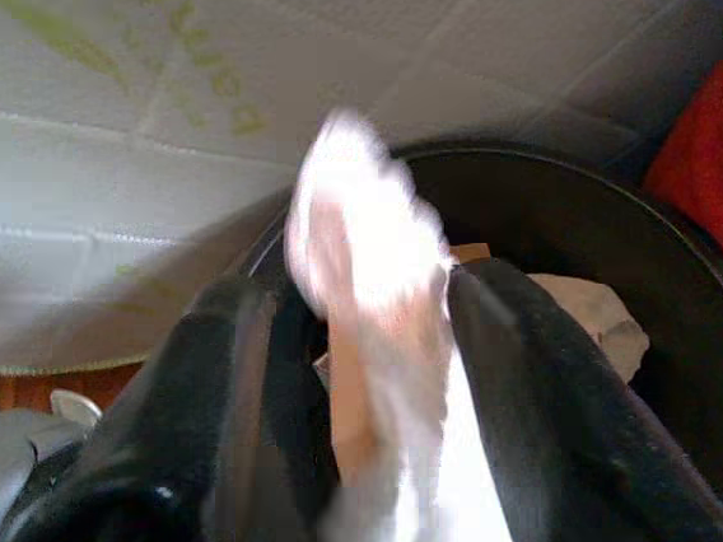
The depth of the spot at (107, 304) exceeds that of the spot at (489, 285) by 409 mm.
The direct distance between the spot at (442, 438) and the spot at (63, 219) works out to 322 mm.
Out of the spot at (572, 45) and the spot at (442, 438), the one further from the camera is the spot at (572, 45).
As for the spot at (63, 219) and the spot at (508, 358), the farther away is the spot at (63, 219).
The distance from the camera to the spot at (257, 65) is 244 mm.
